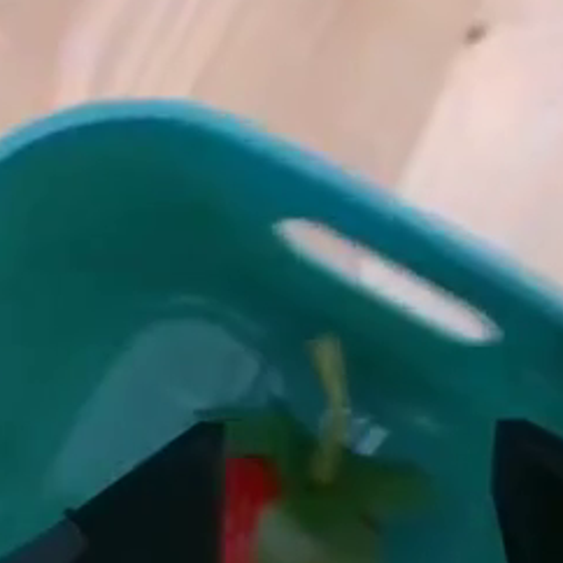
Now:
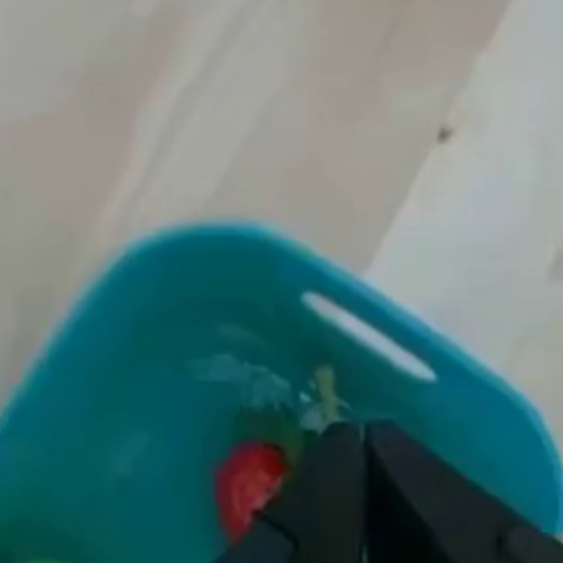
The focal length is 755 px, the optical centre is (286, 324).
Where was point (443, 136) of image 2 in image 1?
[473, 35]
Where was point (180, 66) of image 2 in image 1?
out of view
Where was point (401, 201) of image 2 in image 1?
[426, 121]
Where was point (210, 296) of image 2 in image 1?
[165, 251]
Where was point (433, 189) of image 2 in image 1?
[468, 103]
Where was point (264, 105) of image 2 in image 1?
[234, 12]
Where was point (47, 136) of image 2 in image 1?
out of view
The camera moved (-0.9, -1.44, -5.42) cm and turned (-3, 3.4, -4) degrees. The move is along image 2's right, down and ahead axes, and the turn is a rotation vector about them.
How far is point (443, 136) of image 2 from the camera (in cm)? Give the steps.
In image 1: (473, 35)
Lens distortion: small
With the camera's turn undone = (473, 35) rotated by (3, -3.4, 4) degrees = (451, 6)
Disparity in y = 6 - 136 = -130 px
Pixels from centre = 6 - 324 = -318 px
Depth = (focal length × move down - pixels from centre × move ahead) / disparity = (755 × (-1.44) - (-318) × (-5.42)) / (-130) = (-1087.2 - 1723.56) / (-130) = -2810.76 / (-130) = 21.6 cm
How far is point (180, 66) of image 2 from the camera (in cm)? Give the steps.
In image 1: out of view, so can't triangulate
Depth ≈ 20.6 cm
